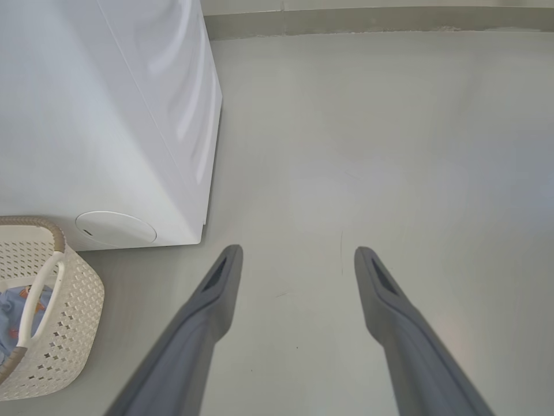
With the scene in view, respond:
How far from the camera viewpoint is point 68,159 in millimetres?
294

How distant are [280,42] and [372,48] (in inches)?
10.60

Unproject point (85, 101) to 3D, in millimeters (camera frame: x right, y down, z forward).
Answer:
(-161, -90, 240)

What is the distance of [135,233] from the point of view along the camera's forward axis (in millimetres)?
422

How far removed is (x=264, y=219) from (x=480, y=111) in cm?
52.4

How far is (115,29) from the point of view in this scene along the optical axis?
248mm

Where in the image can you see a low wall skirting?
(410, 20)

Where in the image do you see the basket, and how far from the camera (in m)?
(76,289), 0.353 m

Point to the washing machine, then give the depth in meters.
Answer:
(63, 115), 0.251 meters

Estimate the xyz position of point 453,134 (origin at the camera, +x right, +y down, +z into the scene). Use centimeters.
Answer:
(35.7, -14.8, 54.6)

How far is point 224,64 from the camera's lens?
2.576 ft

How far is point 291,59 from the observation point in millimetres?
769

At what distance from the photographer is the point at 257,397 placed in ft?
1.092

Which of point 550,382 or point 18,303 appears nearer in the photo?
point 550,382

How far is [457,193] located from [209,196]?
1.424 ft

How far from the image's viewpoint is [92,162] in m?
0.299

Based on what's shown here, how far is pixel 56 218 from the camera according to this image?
38.4cm

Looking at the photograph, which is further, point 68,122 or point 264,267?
point 264,267

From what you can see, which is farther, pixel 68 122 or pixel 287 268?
pixel 287 268

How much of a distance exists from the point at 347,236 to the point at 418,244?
10.6 cm
